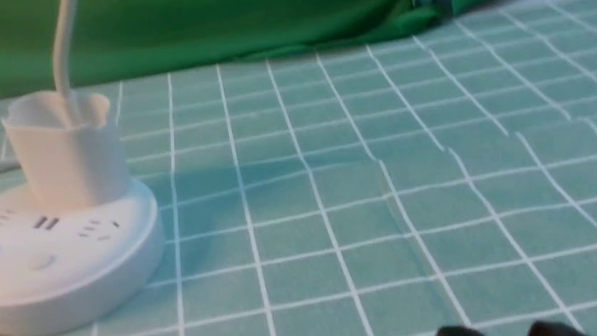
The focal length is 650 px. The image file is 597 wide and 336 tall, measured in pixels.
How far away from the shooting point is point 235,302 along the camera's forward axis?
1.170ft

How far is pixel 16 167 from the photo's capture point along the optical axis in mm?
513

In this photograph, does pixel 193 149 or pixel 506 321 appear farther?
pixel 193 149

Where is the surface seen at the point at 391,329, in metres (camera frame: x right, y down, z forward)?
(0.047, 0.082, 0.330)

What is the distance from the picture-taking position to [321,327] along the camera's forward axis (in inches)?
13.18

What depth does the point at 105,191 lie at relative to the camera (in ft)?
1.288

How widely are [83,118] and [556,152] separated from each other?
312 mm

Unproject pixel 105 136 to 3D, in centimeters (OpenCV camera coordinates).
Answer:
(-11.5, -1.9, 38.0)

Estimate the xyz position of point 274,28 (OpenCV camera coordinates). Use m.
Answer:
(-0.024, -0.137, 0.642)

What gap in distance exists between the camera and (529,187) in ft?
1.379

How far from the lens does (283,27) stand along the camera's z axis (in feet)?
2.106

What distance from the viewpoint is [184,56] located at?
63.9cm

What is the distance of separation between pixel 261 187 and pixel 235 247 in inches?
2.59

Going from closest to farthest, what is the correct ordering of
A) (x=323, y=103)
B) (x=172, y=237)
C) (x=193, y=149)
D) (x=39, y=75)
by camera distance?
(x=172, y=237) → (x=193, y=149) → (x=323, y=103) → (x=39, y=75)

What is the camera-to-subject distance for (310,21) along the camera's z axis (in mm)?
642

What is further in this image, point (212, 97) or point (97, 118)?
point (212, 97)

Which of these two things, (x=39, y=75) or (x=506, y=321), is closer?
(x=506, y=321)

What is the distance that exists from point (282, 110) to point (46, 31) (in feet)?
0.836

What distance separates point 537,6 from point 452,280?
41.9 cm

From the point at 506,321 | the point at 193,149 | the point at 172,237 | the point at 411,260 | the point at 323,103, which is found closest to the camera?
the point at 506,321

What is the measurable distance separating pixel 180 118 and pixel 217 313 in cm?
24.7

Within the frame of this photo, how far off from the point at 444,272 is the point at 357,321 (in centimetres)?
6.0

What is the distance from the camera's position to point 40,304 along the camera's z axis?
13.14 inches
